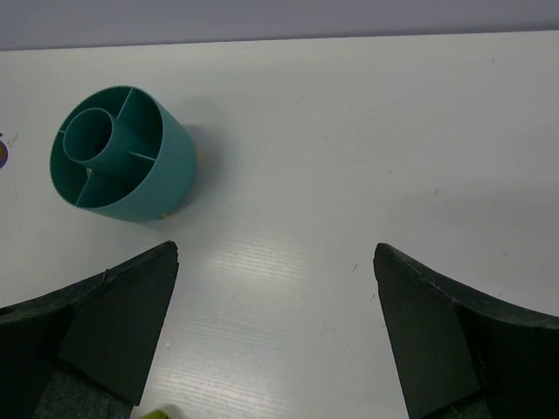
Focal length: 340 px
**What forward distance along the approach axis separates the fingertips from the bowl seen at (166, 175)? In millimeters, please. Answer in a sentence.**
The axial distance from the jaws to the bowl seen at (166, 175) is 182mm.

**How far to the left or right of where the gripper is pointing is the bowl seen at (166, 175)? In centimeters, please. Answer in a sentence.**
The lateral move that lines the hand up with the bowl seen at (166, 175) is 12.6cm left.

